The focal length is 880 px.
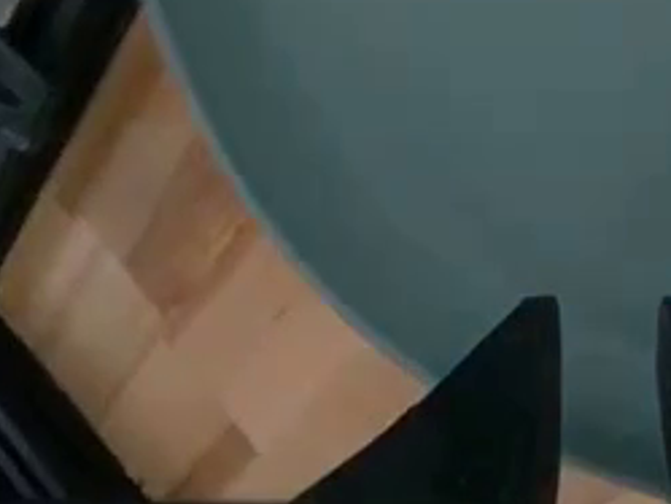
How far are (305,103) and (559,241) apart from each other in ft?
0.149

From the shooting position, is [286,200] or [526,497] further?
[286,200]

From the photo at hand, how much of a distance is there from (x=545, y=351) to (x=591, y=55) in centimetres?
5.6

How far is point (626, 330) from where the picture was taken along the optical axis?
13.0 centimetres

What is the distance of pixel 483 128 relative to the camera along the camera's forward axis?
0.136m

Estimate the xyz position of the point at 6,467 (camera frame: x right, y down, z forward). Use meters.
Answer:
(-0.082, 0.055, 0.255)

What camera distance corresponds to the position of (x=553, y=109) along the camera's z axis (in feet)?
0.423

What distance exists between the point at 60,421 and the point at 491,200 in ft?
0.539

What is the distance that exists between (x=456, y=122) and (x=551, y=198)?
0.063 feet

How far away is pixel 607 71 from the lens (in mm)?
123

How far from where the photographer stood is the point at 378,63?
139 mm

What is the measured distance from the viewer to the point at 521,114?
0.434 feet

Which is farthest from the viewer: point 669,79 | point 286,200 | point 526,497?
point 286,200

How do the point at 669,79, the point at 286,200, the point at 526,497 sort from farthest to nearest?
the point at 286,200, the point at 669,79, the point at 526,497

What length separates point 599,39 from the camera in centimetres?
12.2

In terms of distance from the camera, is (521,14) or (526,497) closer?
(526,497)

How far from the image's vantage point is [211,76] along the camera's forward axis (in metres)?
0.137

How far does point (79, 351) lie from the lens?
259 mm

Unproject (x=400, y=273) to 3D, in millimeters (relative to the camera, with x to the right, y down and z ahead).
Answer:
(11, 3, 139)

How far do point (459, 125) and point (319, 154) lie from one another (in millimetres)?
23

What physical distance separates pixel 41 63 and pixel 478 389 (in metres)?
0.168

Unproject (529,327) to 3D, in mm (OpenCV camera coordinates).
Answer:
(21, 8, 94)

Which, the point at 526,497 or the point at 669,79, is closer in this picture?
the point at 526,497
